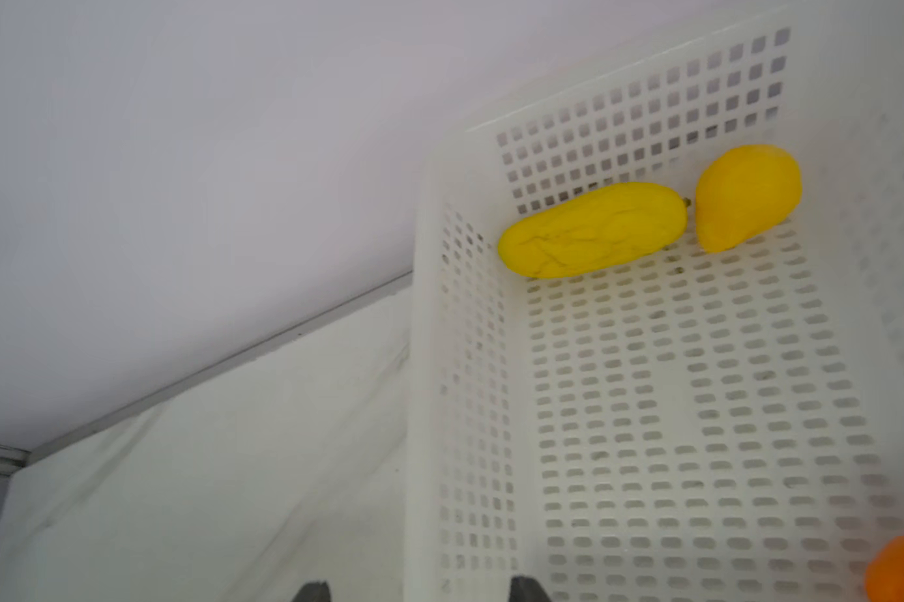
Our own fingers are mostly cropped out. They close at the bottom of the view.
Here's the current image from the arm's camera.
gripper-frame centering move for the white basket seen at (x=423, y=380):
right by 7 mm / down by 33 mm
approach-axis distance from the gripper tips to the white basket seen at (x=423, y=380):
146 mm
